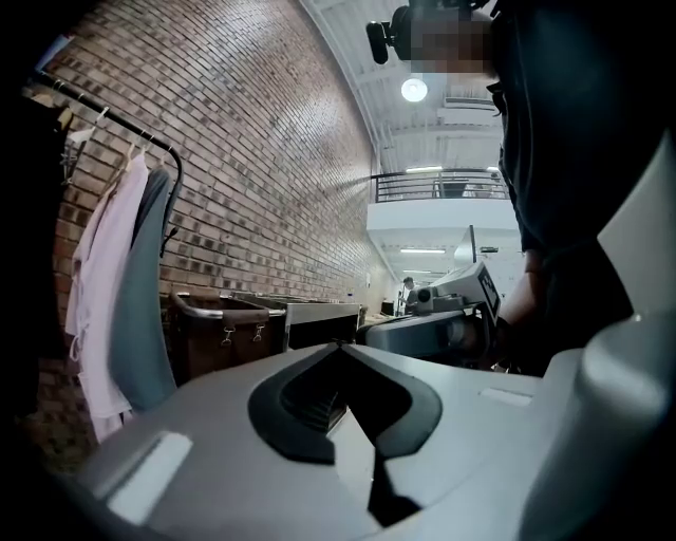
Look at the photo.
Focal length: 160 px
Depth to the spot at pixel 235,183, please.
75.9 cm

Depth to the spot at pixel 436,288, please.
19.3 cm

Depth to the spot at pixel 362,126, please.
311.9 cm

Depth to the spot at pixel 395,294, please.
578.3 cm

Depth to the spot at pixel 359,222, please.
283.9 cm

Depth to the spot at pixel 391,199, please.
345.4 cm

